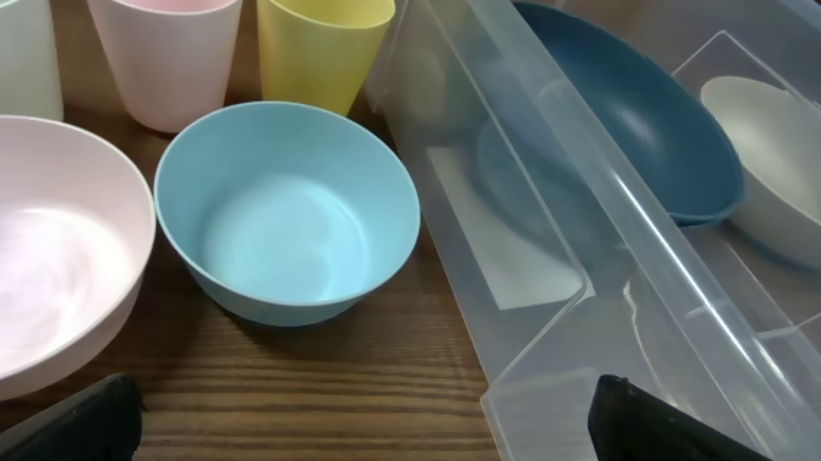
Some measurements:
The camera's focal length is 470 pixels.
which way to nudge the arm for the light blue bowl at x=288, y=200, left or right
Left
How far should the end effector advance along its axis to be level with the light blue bowl at x=288, y=200?
6.9 in
